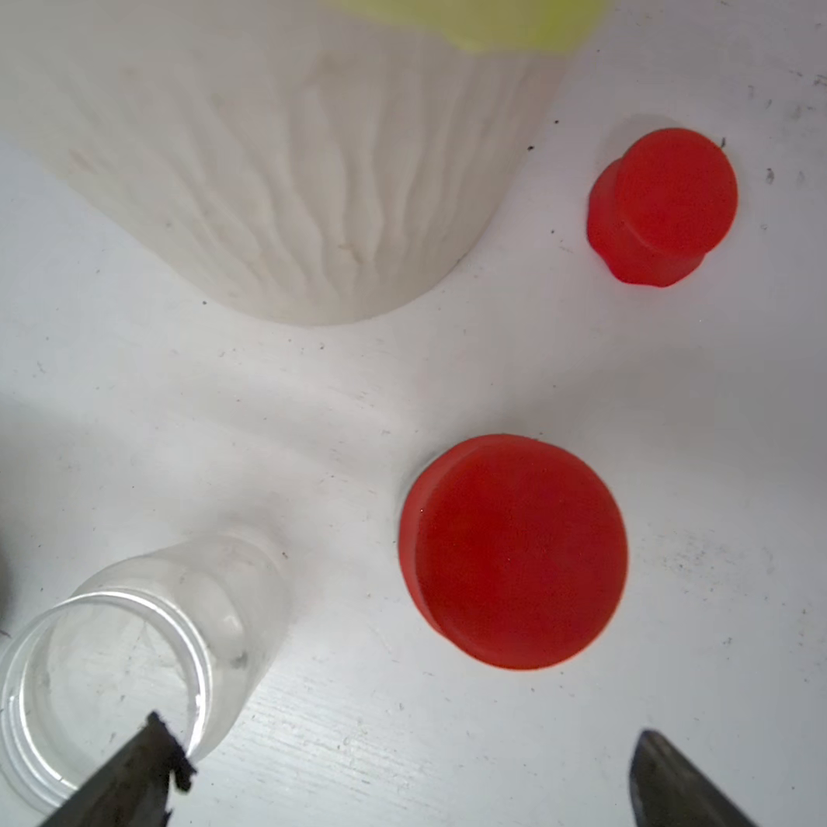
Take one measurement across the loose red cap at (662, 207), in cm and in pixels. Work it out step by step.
Physical size ~ 6.4 cm
Opposite edges: (619, 158), (705, 255)
Size in pixels = sqrt((705 - 619)**2 + (255 - 158)**2) = 130 px
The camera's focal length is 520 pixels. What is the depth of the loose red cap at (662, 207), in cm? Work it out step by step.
Depth = focal length * physical size / size in pixels = 520 * 6.4 / 130 = 25.6 cm
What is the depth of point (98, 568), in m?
0.28
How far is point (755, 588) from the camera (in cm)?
28.8
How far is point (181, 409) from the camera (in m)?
0.28
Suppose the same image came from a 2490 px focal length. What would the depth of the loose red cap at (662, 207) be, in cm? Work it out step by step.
Depth = focal length * physical size / size in pixels = 2490 * 6.4 / 130 = 122.6 cm
